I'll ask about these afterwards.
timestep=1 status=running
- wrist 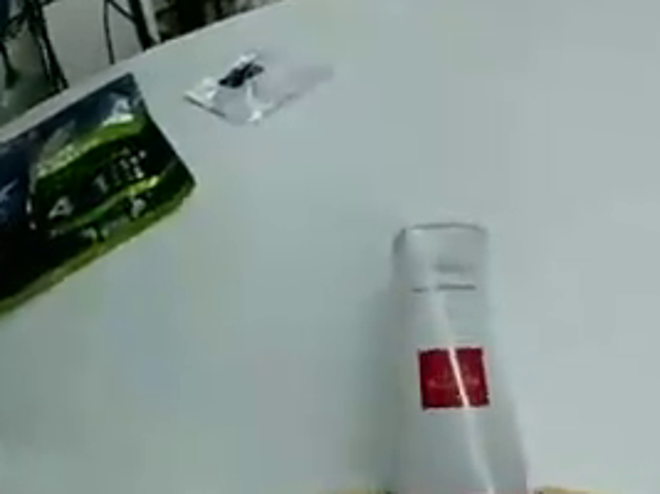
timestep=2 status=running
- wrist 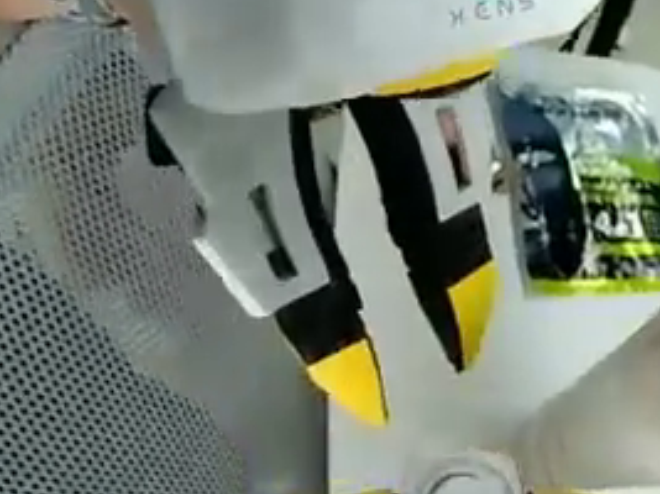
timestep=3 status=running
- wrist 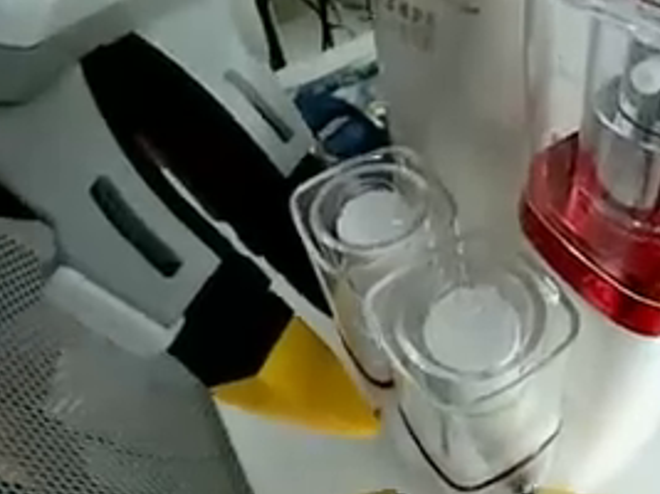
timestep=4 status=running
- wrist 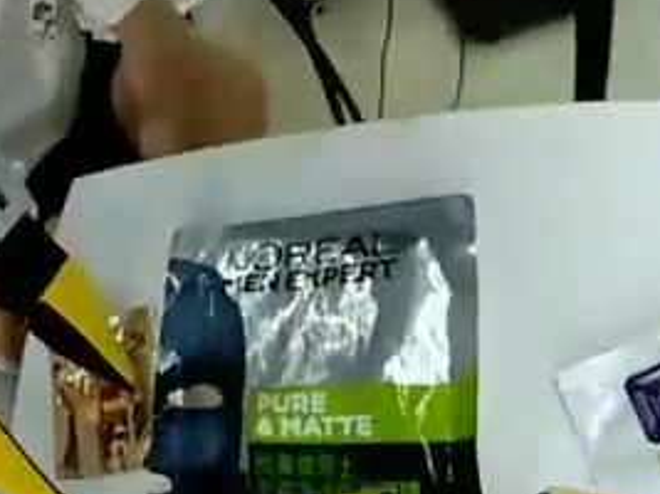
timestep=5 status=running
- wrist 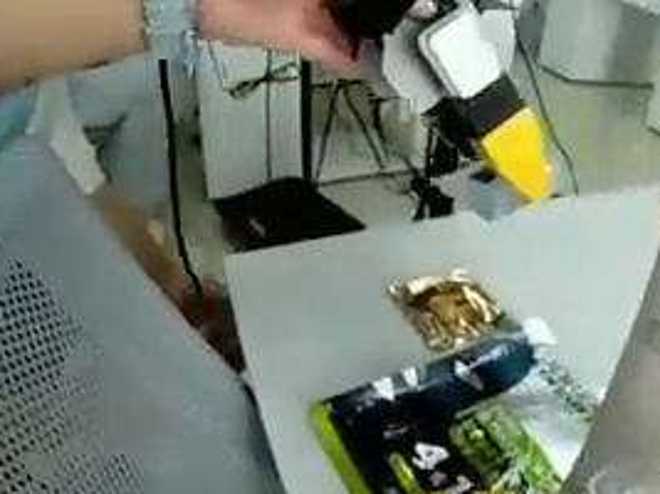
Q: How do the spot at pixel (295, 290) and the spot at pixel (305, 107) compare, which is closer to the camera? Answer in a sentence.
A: Between the spot at pixel (295, 290) and the spot at pixel (305, 107), the one more in the foreground is the spot at pixel (295, 290).
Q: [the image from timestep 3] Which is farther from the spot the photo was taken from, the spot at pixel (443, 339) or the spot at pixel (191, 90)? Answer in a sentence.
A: Of the spot at pixel (443, 339) and the spot at pixel (191, 90), the one with the larger depth is the spot at pixel (191, 90).
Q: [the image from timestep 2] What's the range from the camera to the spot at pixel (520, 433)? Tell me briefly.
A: The depth of the spot at pixel (520, 433) is 9.0 inches.
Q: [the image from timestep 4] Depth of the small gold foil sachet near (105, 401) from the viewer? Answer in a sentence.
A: The camera is separated from the small gold foil sachet near (105, 401) by 7.6 inches.
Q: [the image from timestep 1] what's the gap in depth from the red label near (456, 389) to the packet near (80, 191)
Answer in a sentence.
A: The range offset of the packet near (80, 191) beyond the red label near (456, 389) is 5.0 inches.
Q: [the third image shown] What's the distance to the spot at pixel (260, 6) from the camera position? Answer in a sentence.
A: Relative to the camera, the spot at pixel (260, 6) sits at a depth of 58.2 inches.
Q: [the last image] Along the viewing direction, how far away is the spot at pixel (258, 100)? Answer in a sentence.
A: Along the camera's viewing axis, the spot at pixel (258, 100) is 67.3 inches out.
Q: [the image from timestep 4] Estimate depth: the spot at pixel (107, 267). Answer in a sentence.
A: The photo places the spot at pixel (107, 267) at a depth of 8.9 inches.
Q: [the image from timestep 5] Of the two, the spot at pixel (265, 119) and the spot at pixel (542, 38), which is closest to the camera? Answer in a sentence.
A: The nearer to the camera, of the spot at pixel (265, 119) and the spot at pixel (542, 38), is the spot at pixel (265, 119).
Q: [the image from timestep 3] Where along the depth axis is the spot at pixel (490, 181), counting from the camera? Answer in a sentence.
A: From where the picture was taken, the spot at pixel (490, 181) is about 3.8 inches away.
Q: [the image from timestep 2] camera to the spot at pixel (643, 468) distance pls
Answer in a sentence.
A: The range from the camera to the spot at pixel (643, 468) is 4.5 inches.
